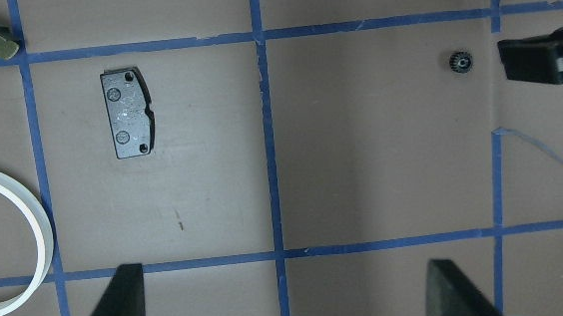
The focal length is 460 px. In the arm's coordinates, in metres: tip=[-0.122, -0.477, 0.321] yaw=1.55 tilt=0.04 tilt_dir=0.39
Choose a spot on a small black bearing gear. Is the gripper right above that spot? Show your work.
Small black bearing gear: pixel (461, 63)
Going straight down, the gripper lands at: (253, 116)
Offset right in the image ≈ 0.213 m
Offset up in the image ≈ 0.053 m
Image right, in the arm's axes = (cos(yaw), sin(yaw)) = (cos(1.55), sin(1.55)) = (0.021, 1.000)
Image up, in the arm's axes = (-sin(yaw), cos(yaw)) = (-1.000, 0.021)
Move = offset right × image right + offset up × image up = 0.213 × (0.021, 1.000) + 0.053 × (-1.000, 0.021) = (-0.049, 0.214) m
New position = tip + move = (-0.122, -0.477) + (-0.049, 0.214) = (-0.171, -0.263) m
Distance to move = √((-0.049)² + 0.214²) = 0.220 m
Lined up (within 0.02 m)? 0.220 ≥ 0.02, so no
